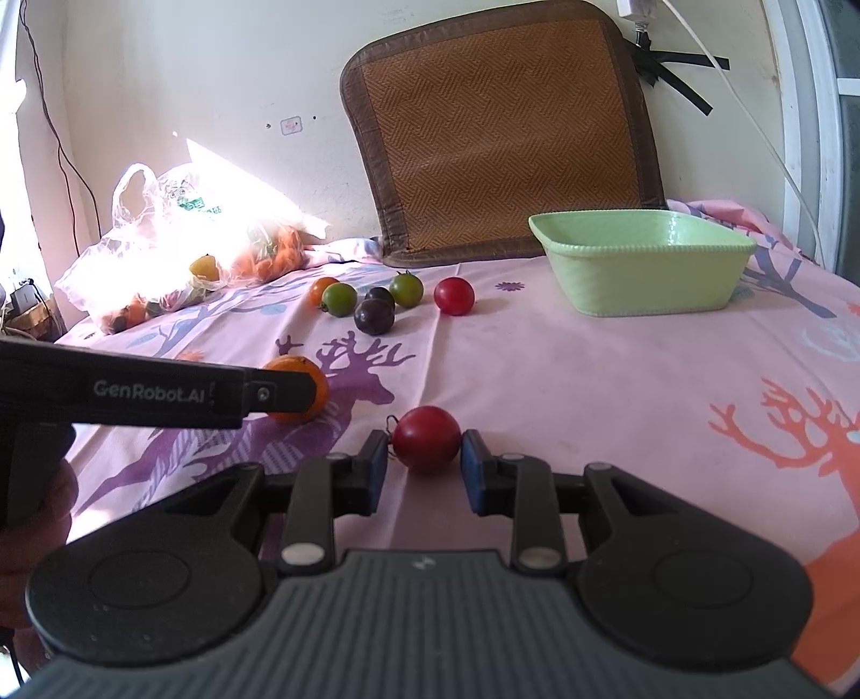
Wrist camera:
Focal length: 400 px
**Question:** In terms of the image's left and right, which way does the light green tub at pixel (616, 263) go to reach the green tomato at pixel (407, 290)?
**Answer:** Left

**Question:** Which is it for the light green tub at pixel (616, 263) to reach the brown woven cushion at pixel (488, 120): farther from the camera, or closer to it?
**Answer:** Farther

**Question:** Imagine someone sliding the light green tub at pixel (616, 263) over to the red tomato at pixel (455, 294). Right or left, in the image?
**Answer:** Left

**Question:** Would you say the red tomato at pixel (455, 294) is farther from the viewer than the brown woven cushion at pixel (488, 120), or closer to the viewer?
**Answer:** Closer

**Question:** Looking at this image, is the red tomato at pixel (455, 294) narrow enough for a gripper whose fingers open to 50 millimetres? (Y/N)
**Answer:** Y

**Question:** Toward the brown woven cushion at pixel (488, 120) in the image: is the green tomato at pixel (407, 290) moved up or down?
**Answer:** Up

